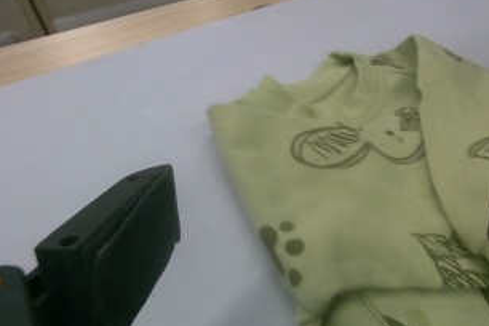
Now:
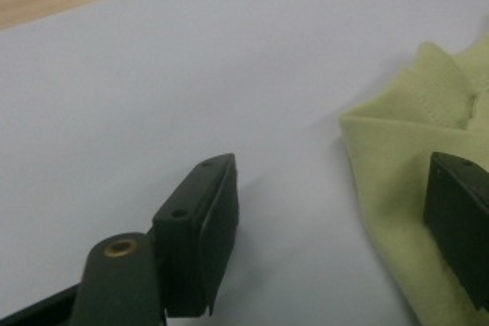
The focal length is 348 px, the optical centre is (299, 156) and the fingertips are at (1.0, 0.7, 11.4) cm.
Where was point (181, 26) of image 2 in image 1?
[115, 79]
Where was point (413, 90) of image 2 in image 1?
[253, 100]
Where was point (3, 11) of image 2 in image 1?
out of view
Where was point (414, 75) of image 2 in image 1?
[255, 92]
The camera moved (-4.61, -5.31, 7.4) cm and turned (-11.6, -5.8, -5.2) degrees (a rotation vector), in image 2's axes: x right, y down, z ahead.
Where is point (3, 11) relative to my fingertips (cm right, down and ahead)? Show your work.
Match in image 1: out of view, so can't triangulate
Depth by eye: about 18.5 cm
Right of the camera: about -15.9 cm
Down from the camera: about -7.8 cm
Offset = (right, down, depth) - fingertips = (-15.9, -7.8, 18.5) - (1.0, 0.7, 11.4) = (-16.9, -8.5, 7.1) cm
Would the fingertips close on that exact spot? no
